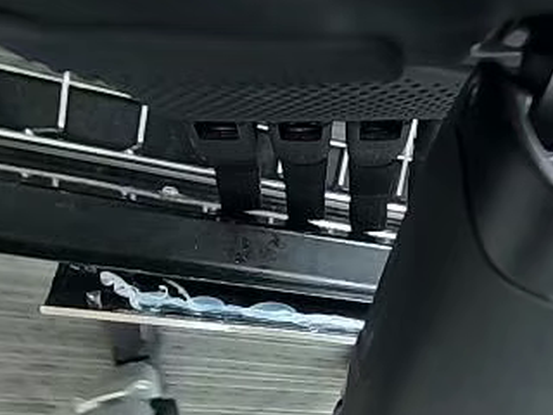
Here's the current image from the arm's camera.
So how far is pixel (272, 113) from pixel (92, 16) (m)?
It's about 0.046 metres.
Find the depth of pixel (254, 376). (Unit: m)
Around 0.750 metres.
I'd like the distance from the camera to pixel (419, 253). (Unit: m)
About 0.064 metres from the camera.
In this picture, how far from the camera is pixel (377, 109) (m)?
0.093 metres from the camera.
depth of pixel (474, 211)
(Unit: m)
Somewhere near 0.056 metres.
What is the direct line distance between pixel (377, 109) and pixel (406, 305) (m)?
Approximately 0.040 metres.
